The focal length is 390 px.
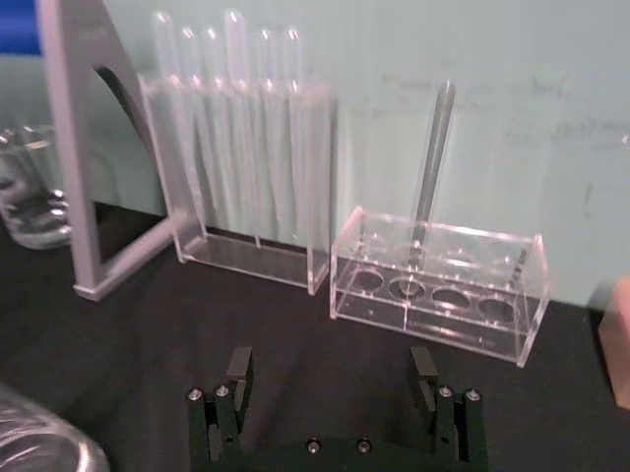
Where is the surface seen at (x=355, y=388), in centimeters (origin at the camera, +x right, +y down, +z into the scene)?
(3.0, 10.8, 27.2)

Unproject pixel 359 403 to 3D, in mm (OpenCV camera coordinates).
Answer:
(32, 114, 262)

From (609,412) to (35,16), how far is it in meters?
0.500

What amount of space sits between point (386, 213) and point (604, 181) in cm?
17.1

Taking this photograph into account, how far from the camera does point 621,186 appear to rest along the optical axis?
28.4 cm

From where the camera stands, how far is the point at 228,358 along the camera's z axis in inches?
11.67

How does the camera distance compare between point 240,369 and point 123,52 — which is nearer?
point 240,369

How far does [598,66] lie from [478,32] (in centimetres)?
8.1

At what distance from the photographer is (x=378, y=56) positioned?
0.305 m

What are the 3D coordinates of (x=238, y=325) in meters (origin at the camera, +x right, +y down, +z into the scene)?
(-0.062, 0.076, 0.326)

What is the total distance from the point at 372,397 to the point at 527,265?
0.171 m

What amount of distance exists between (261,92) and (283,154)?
8.4cm

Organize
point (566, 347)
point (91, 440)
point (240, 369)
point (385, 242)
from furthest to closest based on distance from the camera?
point (385, 242)
point (566, 347)
point (91, 440)
point (240, 369)

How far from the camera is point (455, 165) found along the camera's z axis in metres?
0.324

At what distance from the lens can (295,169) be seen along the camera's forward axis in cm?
37.8

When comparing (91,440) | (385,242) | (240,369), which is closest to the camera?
(240,369)

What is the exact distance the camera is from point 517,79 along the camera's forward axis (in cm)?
27.6

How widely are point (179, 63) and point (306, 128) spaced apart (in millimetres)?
124

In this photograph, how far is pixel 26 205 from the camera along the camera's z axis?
45.2cm

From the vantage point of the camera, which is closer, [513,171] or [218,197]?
[513,171]

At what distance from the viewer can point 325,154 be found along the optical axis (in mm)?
357

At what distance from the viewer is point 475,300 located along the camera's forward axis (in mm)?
332

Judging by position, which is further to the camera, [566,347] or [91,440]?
[566,347]
